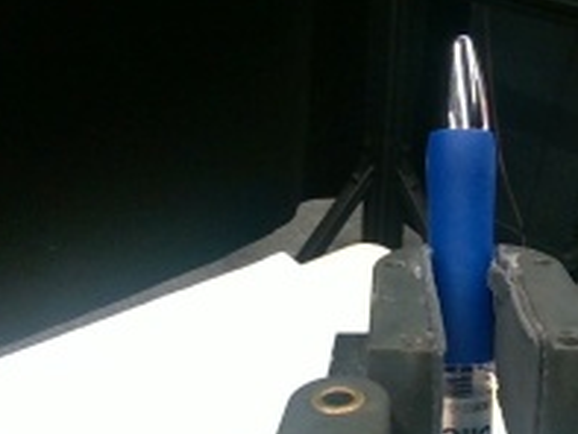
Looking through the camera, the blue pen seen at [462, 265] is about 10.1cm away.
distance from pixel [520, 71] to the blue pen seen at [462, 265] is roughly 142.5cm
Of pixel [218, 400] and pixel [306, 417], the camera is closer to pixel [306, 417].
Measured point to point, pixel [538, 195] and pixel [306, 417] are 152.2cm apart.
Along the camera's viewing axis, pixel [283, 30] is 109.2cm out.
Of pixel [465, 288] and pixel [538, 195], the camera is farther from pixel [538, 195].
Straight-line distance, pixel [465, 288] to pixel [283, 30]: 103.9cm.
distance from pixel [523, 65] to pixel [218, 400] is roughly 122.7cm
